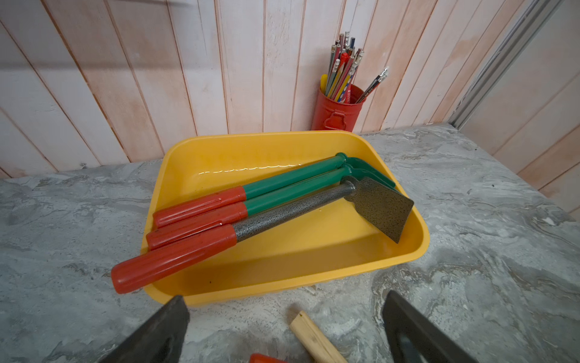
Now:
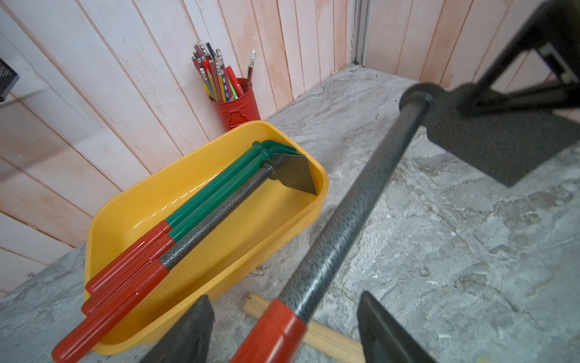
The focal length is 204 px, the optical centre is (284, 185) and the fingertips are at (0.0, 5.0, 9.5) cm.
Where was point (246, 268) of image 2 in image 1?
[303, 281]
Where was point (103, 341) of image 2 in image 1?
[154, 284]
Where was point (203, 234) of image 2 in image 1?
[277, 222]
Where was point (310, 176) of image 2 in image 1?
[403, 223]
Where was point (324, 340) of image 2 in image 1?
out of view
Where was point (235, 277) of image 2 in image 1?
[288, 285]
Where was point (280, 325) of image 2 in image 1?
out of view
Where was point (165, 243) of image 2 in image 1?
[239, 212]
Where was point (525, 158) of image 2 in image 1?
out of view
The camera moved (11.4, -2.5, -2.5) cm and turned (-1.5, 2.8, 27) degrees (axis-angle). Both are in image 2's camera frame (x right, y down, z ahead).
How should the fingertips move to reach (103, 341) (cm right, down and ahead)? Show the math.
Match in image 1: (154, 284)
Lens distortion: small
Without the rotation = (154, 284) rotated by (1.5, -2.8, -27) degrees = (202, 331)
Parallax in x = 202 - 103 = 99 px
Pixels from centre = 202 - 284 = -82 px
Depth = (focal length · move right - pixels from centre · move ahead) / parallax = (204 · 11.4 - (-82) · (-2.5)) / 99 = (2325.6 - 205) / 99 = 2120.6 / 99 = 21.4 cm
Right of the camera ≈ -19.2 cm
Down from the camera ≈ 15.5 cm
From the fingertips = (right, down, depth) - fingertips = (-19.2, 15.5, 21.4) - (0.0, 5.0, 9.5) = (-19.2, 10.5, 11.9) cm
Between the fingers? no
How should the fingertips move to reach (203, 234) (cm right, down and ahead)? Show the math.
Match in image 1: (277, 222)
Lens distortion: small
Without the rotation = (277, 222) rotated by (1.5, -2.8, -27) degrees = (284, 218)
Parallax in x = 284 - 203 = 81 px
Pixels from centre = 284 - 284 = 0 px
Depth = (focal length · move right - pixels from centre · move ahead) / parallax = (204 · 11.4 - 0 · (-2.5)) / 81 = (2325.6 - 0) / 81 = 2325.6 / 81 = 28.7 cm
Right of the camera ≈ -11.6 cm
Down from the camera ≈ 6.5 cm
From the fingertips = (right, down, depth) - fingertips = (-11.6, 6.5, 28.7) - (0.0, 5.0, 9.5) = (-11.6, 1.5, 19.2) cm
Between the fingers? no
